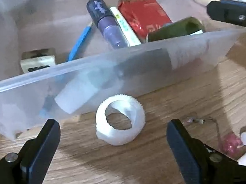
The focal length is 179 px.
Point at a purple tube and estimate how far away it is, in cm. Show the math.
Location: (107, 24)
Edge pixels: (97, 28), (115, 19)
Apparent size = √((115 - 97)² + (28 - 19)²) = 20 px
True size ≈ 2.4 cm
Depth = focal length · true size / apparent size = 179 · 2.4 / 20 = 21.5 cm
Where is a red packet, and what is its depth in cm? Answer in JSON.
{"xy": [143, 14], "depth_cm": 22.3}
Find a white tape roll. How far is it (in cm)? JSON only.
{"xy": [121, 120], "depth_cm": 15.9}
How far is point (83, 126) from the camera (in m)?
0.153
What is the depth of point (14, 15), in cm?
20.2
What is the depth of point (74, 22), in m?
0.236
